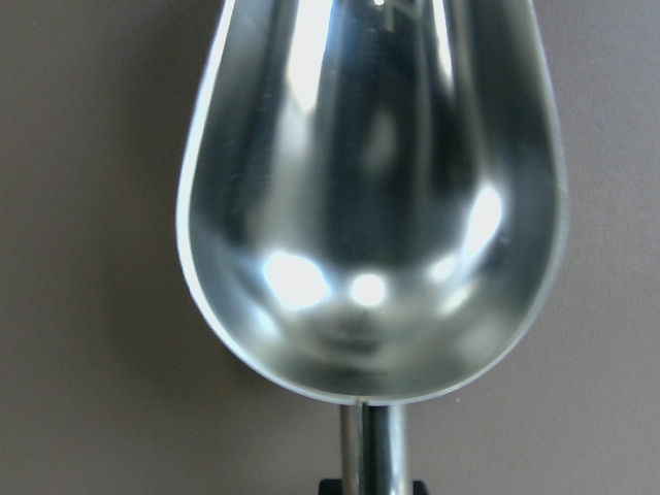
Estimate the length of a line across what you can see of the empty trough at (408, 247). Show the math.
Actual span ≈ 11.4 cm
Endpoints: (177, 247), (563, 247)
Span in pixels = 563 − 177 = 386 px
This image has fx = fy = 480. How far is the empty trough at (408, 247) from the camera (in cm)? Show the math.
Depth = focal length × actual span ÷ span in pixels = 480 × 11.4 ÷ 386 = 14.2 cm
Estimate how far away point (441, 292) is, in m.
0.137
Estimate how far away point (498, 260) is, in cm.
14.1
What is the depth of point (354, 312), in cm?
13.3
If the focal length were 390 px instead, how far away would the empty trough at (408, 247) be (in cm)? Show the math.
Depth = focal length × actual span ÷ span in pixels = 390 × 11.4 ÷ 386 = 11.5 cm
